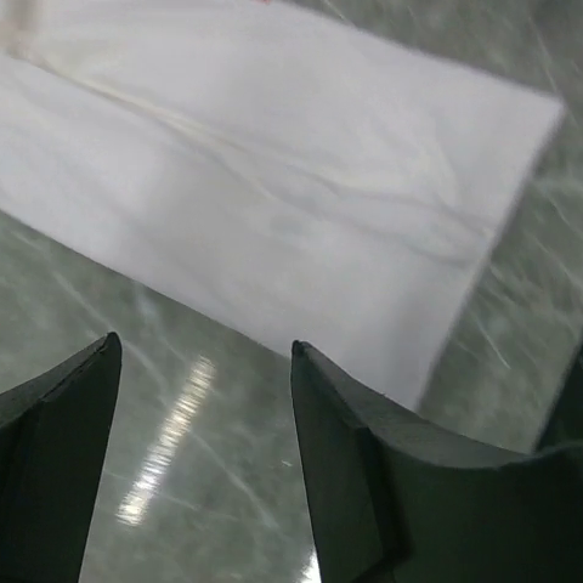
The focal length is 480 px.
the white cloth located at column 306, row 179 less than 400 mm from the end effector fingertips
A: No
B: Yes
B
